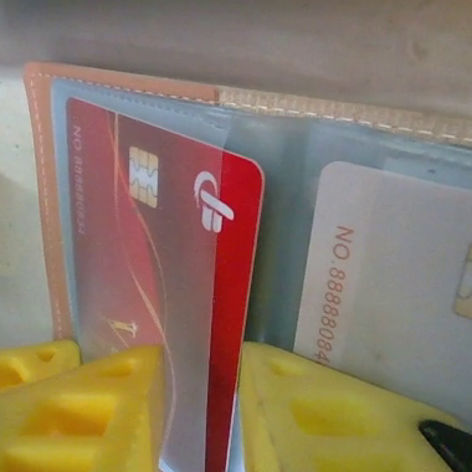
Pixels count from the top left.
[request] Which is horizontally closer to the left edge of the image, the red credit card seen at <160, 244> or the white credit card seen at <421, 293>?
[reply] the red credit card
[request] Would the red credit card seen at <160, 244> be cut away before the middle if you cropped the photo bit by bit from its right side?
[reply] no
